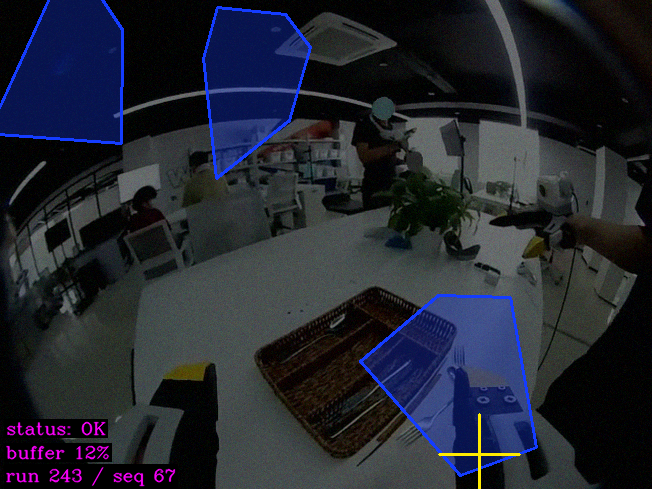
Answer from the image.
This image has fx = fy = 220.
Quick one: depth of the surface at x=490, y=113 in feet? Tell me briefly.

The surface at x=490, y=113 sits about 10.1 ft away.

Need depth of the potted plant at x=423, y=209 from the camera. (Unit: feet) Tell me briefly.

It's 2.3 ft away.

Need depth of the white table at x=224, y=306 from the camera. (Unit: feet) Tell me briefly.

The depth is 1.9 ft.

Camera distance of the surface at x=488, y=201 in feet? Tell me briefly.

That's 8.4 ft.

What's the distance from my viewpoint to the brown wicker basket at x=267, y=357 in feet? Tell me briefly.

Looks like 1.3 ft.

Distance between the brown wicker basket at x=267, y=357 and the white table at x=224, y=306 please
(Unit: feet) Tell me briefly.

It's about 0.9 ft.

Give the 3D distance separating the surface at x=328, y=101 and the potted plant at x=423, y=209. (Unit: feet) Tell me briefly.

approx 17.6 ft

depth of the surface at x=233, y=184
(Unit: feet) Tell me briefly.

It's 14.8 ft away.

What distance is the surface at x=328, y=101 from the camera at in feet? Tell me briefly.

I'd say 14.1 ft.

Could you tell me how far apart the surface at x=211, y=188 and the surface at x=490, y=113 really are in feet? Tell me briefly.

I'd say 18.6 ft.

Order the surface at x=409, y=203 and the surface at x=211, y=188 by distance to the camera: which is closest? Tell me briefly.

Going with the surface at x=409, y=203.

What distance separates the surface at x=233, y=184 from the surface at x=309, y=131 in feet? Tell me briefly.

8.1 ft or so.

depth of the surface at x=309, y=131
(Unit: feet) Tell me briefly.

About 16.4 ft from the camera.

